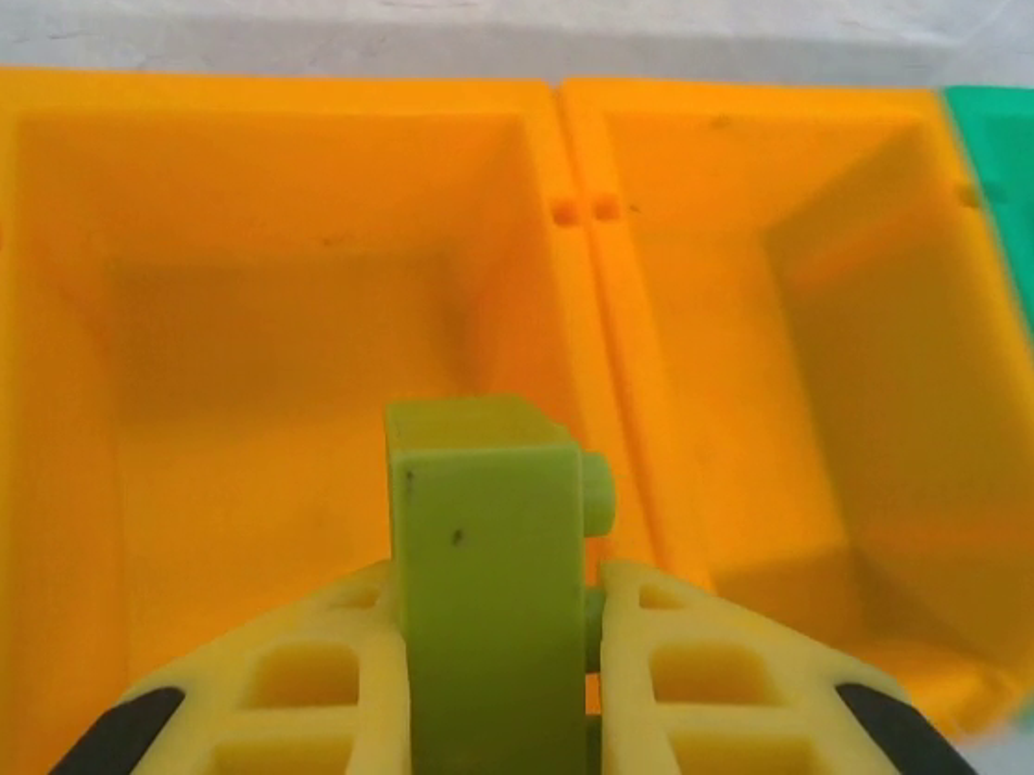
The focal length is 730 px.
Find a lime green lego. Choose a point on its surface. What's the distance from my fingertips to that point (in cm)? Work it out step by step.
Where the fingertips would meet: pixel (506, 607), depth ~ 9.3 cm
Lime green lego: pixel (484, 516), depth ~ 6.8 cm
Ahead = object depth - fingertip depth = 6.8 - 9.3 = -2.5 cm
Right of the fingertips ~ -0.2 cm
Down from the fingertips ~ -1.8 cm
Distance = sqrt(ahead**2 + right**2 + down**2) = sqrt((-2.5)**2 + (-0.2)**2 + (-1.8)**2) = 3.1 cm
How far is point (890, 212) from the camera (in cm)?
21.8
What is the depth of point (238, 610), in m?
0.19
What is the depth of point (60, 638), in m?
0.14
